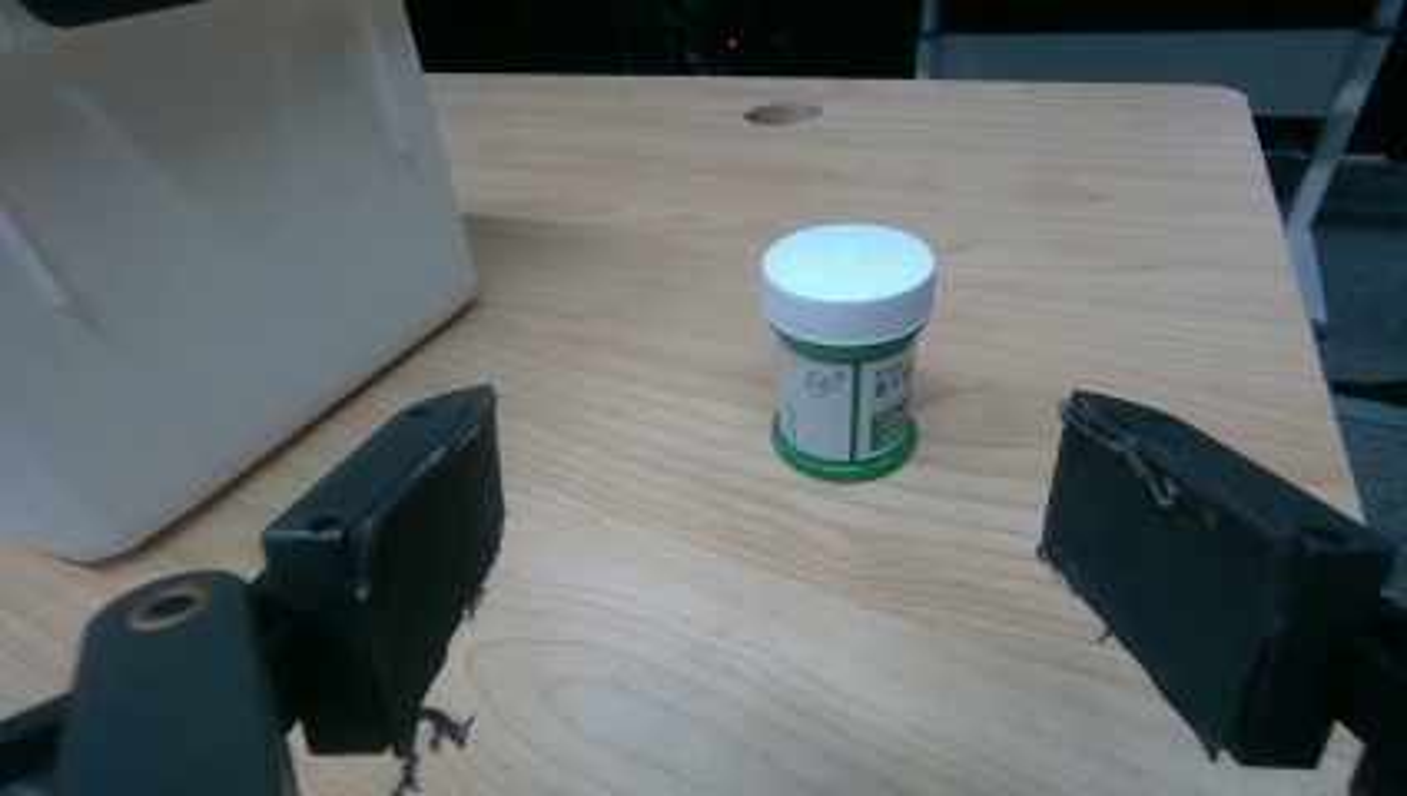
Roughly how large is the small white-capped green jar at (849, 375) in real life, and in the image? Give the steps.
Actual size ≈ 6.3 cm
Opposite edges: (849, 227), (849, 479)
Size in the image = 479 - 227 = 252 px
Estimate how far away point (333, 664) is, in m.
0.064
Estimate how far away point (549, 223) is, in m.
0.346
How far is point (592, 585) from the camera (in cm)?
16.7
